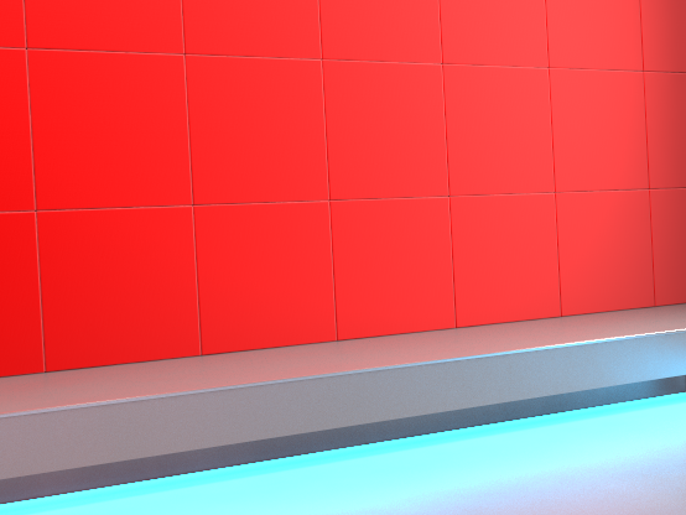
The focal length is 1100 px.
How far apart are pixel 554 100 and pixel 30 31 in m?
2.01

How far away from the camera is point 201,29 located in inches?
146

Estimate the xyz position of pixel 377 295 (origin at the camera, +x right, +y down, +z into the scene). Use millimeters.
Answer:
(125, 137, 3986)

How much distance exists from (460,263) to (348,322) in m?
0.52

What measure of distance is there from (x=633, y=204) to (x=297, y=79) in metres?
1.58

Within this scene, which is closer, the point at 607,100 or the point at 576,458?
the point at 576,458

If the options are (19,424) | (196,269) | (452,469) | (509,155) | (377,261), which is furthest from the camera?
(509,155)

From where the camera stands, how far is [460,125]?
13.6 ft

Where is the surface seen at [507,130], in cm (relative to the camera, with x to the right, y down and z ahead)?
(64, -50, 424)

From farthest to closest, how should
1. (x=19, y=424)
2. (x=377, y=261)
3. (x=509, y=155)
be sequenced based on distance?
1. (x=509, y=155)
2. (x=377, y=261)
3. (x=19, y=424)

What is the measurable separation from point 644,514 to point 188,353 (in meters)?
1.80

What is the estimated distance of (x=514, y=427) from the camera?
3.39 meters

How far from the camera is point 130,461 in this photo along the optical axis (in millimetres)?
2978

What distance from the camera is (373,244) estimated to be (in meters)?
3.98

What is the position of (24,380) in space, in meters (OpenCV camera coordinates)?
(-0.93, 0.36, 3.30)

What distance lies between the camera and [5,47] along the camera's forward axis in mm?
3426

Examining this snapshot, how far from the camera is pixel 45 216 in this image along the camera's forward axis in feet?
11.4

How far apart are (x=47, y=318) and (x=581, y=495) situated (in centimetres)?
179

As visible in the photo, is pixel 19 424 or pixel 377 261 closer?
pixel 19 424

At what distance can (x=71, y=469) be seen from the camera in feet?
9.55

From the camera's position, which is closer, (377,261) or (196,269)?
(196,269)

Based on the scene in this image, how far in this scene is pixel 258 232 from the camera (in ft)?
12.4

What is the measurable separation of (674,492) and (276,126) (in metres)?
1.94
